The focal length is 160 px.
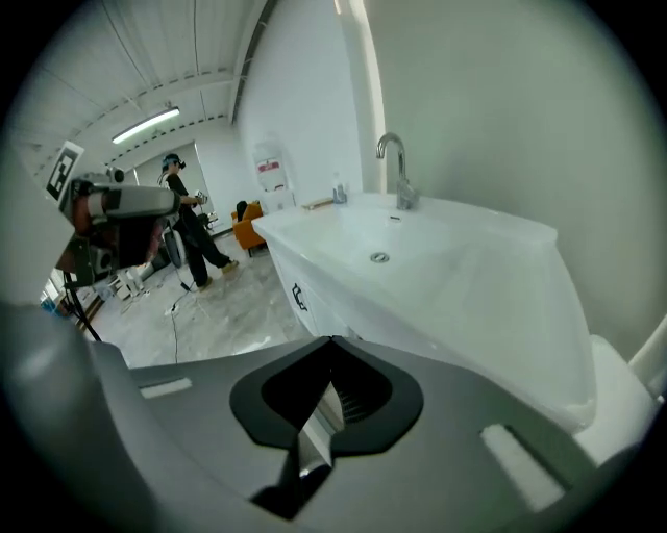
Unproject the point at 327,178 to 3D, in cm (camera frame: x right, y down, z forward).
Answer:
(-5.6, -51.5, 91.4)

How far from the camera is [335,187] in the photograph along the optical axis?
0.747 m

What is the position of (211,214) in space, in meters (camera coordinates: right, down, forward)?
(-3.166, -1.166, 3.276)

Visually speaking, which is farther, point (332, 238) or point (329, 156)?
point (329, 156)

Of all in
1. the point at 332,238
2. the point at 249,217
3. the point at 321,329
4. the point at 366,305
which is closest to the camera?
the point at 366,305

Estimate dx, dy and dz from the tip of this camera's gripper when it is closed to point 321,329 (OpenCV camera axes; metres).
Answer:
(-0.051, 0.208, 0.465)

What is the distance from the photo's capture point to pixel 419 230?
1.594 ft

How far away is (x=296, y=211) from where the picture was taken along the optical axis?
29.14 inches

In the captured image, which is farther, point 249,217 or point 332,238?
point 249,217

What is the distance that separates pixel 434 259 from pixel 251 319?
1.347m

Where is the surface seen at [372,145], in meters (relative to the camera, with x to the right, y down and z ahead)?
(0.175, -0.567, 0.659)

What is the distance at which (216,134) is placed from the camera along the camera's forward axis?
247.4 cm

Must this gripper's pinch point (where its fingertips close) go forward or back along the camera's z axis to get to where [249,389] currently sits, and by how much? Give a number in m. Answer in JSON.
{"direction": "back", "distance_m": 0.060}

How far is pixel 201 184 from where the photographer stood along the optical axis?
9.404 feet

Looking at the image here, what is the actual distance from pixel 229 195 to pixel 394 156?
13.220ft

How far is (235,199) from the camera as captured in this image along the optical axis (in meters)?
3.359

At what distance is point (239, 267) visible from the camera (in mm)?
1994

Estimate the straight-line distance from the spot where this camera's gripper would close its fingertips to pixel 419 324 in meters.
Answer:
0.113

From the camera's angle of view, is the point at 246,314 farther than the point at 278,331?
Yes

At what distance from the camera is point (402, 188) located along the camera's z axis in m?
0.500

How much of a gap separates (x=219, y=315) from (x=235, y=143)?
381.4cm

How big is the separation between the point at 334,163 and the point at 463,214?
703 millimetres

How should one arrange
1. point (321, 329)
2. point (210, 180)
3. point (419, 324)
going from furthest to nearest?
point (210, 180)
point (321, 329)
point (419, 324)

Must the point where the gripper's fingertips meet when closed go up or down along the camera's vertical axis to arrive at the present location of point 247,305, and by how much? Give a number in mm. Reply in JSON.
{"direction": "down", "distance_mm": 361}

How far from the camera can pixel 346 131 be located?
63.6 centimetres

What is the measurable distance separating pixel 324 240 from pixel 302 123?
2.921ft

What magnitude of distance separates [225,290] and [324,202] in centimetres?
153.1
